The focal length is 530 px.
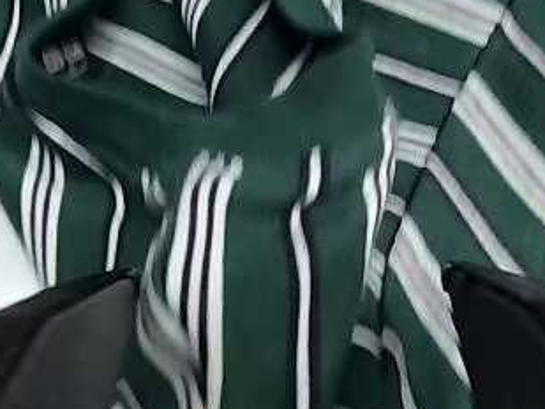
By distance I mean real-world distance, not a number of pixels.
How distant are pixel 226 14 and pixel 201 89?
0.072 feet

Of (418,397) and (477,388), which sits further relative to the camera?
(418,397)

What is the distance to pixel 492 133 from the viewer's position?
15.2 centimetres

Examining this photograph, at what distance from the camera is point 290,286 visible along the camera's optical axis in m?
0.112

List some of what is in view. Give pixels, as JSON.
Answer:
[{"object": "striped T-shirt", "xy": [332, 108]}]

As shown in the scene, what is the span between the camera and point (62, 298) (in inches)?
3.13

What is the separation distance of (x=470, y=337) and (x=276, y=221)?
4.8 cm

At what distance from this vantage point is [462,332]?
88 mm

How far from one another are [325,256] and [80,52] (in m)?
0.104

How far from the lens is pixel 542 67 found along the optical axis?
156 mm

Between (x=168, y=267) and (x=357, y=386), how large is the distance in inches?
2.01

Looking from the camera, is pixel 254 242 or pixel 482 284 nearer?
pixel 482 284

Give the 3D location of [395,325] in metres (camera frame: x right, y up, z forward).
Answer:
(0.030, -0.030, 0.129)

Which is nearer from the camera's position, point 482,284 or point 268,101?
point 482,284

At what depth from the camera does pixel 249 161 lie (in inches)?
4.87

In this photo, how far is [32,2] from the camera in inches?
7.01

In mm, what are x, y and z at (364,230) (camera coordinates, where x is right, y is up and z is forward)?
(21, -6, 120)

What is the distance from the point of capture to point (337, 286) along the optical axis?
0.374ft
